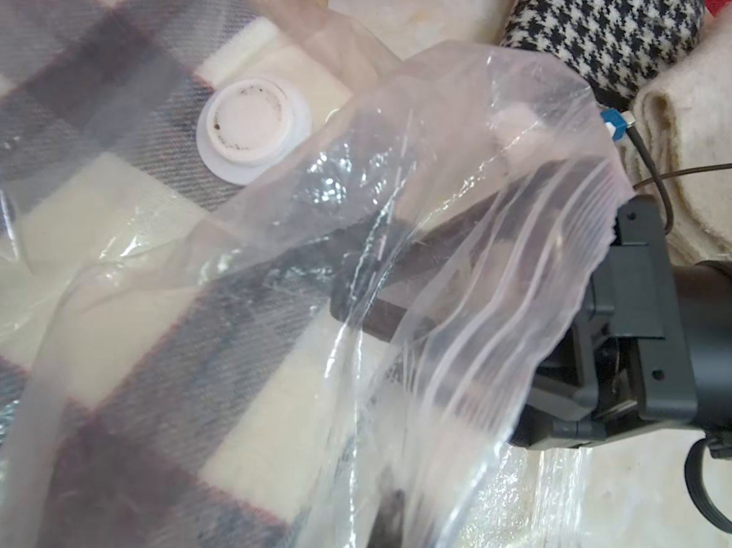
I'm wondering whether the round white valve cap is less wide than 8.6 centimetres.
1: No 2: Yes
2: Yes
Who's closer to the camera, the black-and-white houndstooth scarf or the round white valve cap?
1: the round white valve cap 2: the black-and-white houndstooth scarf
1: the round white valve cap
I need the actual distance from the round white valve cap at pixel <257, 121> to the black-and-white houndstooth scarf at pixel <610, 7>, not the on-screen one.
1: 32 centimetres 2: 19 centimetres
1: 32 centimetres
